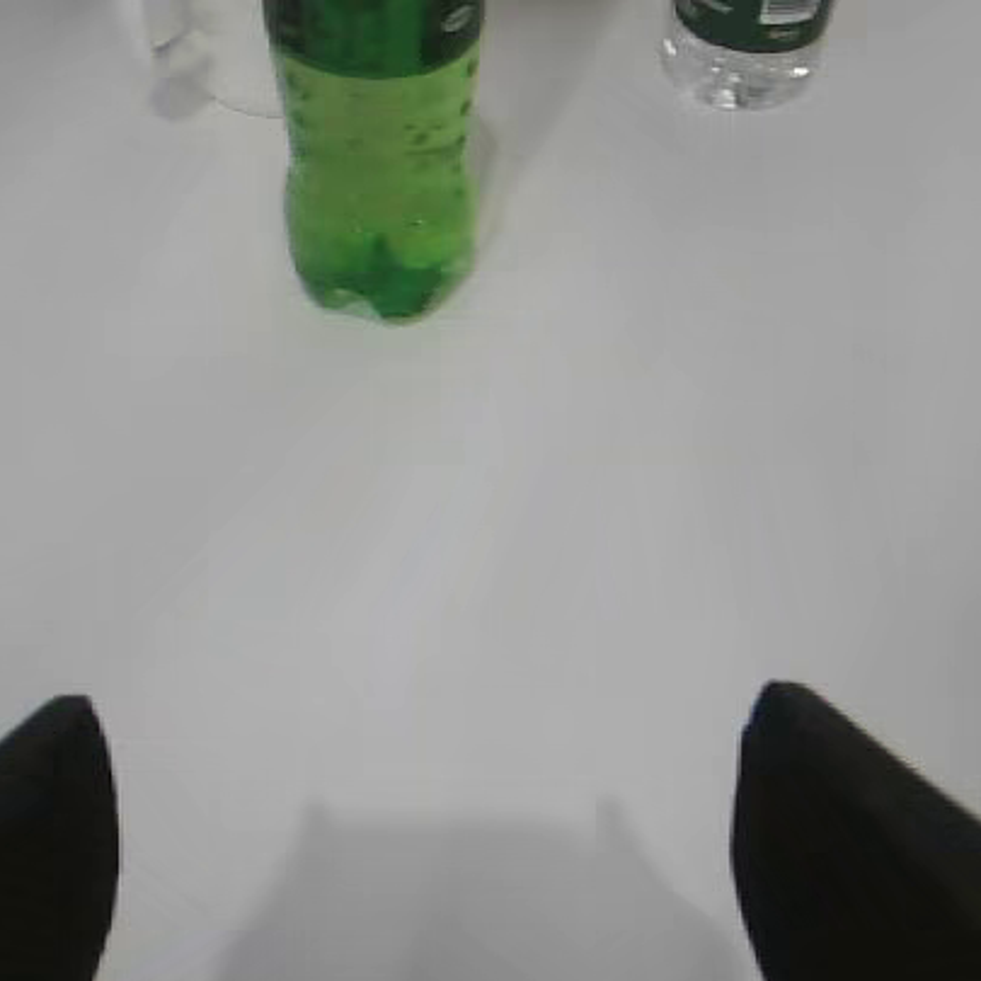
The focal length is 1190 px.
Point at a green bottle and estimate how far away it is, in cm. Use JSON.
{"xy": [379, 73], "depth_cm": 31.0}
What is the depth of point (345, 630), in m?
0.331
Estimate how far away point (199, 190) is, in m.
0.423
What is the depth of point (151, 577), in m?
0.341
